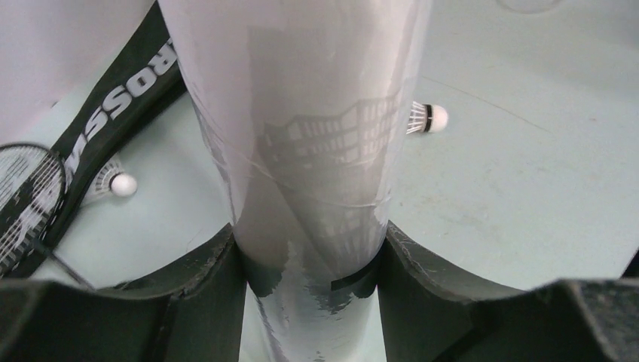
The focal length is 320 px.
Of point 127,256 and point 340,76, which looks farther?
point 127,256

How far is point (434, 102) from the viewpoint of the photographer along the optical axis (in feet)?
1.090

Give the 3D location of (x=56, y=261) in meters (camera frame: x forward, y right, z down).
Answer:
(0.366, -0.303, 0.091)

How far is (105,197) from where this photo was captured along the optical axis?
39.6cm

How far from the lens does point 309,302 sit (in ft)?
0.365

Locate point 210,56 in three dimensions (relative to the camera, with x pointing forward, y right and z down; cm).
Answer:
(6.1, -2.1, -2.4)

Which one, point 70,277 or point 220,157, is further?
point 70,277

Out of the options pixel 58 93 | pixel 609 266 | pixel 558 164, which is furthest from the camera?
pixel 58 93

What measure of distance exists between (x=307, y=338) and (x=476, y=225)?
0.652 ft

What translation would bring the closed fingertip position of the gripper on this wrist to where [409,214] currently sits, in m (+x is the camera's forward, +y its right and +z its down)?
(0.142, 0.081, 0.012)

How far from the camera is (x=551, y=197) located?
10.47 inches

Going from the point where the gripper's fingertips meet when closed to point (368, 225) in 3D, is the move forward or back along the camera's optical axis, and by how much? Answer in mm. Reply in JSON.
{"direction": "back", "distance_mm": 53}

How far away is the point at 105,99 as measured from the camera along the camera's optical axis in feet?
1.505

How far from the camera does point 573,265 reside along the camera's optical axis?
9.55 inches

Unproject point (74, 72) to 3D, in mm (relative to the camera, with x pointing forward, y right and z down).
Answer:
(533, -412, -181)

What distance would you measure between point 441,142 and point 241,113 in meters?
0.280

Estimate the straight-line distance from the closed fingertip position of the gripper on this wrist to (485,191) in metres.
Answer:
0.198

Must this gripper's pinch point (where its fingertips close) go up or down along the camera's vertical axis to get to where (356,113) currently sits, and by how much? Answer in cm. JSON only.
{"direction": "up", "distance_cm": 3.2}

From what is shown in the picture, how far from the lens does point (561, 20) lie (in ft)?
1.090

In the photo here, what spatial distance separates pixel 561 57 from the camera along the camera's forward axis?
1.035 ft

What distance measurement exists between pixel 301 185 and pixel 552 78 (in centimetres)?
34.0

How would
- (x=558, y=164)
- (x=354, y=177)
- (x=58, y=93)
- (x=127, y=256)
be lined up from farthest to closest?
1. (x=58, y=93)
2. (x=127, y=256)
3. (x=558, y=164)
4. (x=354, y=177)

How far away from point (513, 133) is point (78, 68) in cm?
64.5

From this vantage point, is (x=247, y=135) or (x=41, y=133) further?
(x=41, y=133)

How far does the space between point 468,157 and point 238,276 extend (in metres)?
0.259

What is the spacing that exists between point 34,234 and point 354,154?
48.3 cm

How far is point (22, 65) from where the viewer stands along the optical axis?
0.484 m
